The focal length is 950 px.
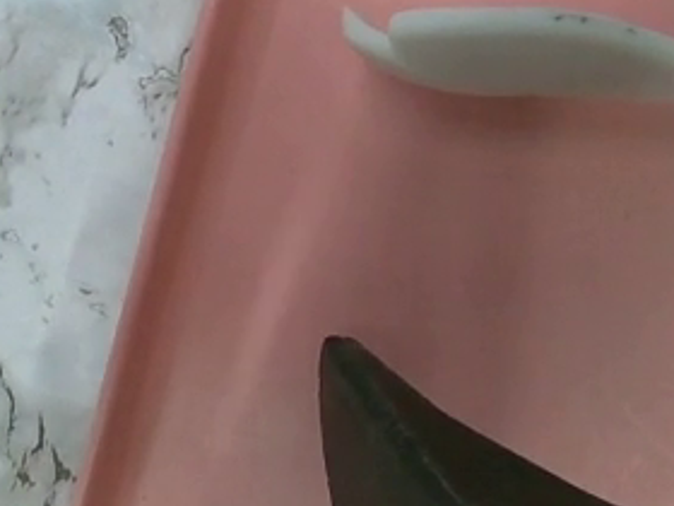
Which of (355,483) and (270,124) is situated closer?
(355,483)

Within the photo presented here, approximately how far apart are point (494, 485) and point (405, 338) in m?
0.076

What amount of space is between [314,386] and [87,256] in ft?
0.160

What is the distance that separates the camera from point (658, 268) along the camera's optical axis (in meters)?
0.157

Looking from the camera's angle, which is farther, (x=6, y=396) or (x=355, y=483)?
(x=6, y=396)

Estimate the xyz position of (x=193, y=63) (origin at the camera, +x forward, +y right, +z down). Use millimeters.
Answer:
(153, -24, -31)

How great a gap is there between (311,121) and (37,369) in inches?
2.92

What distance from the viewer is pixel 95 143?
0.556 ft

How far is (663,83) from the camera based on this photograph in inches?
4.73

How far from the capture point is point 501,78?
0.403 feet

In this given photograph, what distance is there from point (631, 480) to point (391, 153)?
0.067 m

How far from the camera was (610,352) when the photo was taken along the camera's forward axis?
16.1 centimetres

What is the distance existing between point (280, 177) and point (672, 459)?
79 millimetres

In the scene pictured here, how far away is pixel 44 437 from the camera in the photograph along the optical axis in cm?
18.4

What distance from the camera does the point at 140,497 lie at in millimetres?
180

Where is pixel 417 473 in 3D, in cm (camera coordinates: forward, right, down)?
(9.3, 0.7, 2.1)

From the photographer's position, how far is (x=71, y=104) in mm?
168

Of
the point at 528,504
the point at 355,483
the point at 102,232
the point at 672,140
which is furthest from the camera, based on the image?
the point at 102,232

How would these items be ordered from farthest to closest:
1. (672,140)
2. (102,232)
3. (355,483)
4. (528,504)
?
(102,232) > (672,140) > (355,483) > (528,504)

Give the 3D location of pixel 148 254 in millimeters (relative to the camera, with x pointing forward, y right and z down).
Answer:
(161, -33, 0)

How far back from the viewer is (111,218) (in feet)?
0.564

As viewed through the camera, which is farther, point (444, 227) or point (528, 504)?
point (444, 227)
